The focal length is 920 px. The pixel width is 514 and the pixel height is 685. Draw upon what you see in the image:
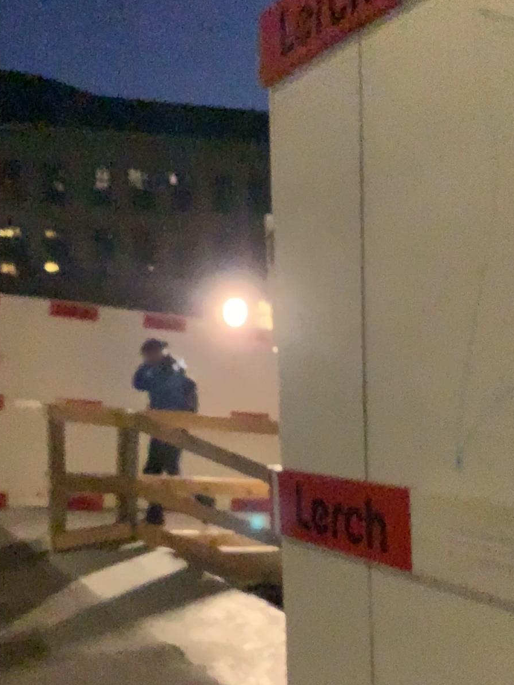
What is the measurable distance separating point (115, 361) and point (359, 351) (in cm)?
27

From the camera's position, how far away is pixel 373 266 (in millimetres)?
1019

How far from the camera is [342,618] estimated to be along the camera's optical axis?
109 cm

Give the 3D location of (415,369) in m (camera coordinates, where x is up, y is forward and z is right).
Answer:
(-0.03, 1.02, 0.18)

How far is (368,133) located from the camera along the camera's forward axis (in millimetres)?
989

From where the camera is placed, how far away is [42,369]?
100 centimetres

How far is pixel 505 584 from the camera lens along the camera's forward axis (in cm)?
101

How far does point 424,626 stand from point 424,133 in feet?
1.71

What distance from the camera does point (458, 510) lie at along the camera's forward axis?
1017 mm

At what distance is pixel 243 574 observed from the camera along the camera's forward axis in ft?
3.32

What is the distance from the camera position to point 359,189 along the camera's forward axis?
1013 mm

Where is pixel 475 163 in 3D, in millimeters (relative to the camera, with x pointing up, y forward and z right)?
(186, 982, 228)

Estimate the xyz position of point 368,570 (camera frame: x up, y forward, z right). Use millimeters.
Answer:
(-261, 1043, 128)

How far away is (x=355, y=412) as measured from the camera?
1.04 meters
